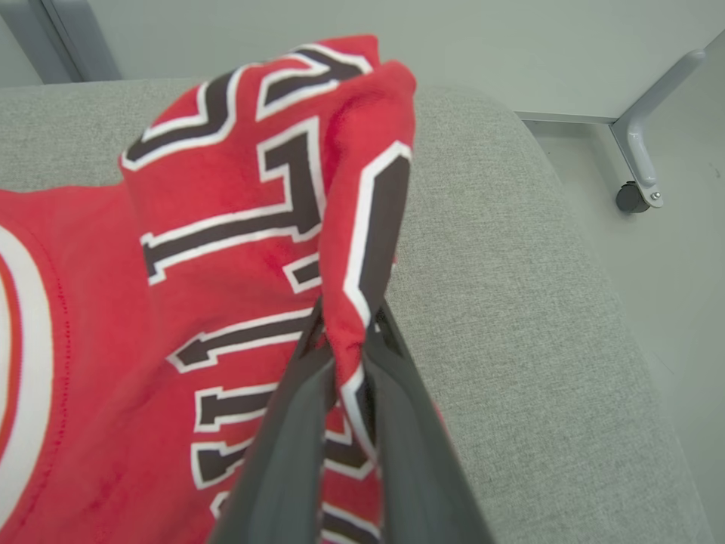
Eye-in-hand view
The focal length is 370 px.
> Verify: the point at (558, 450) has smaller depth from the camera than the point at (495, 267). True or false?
true
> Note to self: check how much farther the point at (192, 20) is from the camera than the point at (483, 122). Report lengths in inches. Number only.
8.3
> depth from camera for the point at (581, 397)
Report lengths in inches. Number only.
7.8
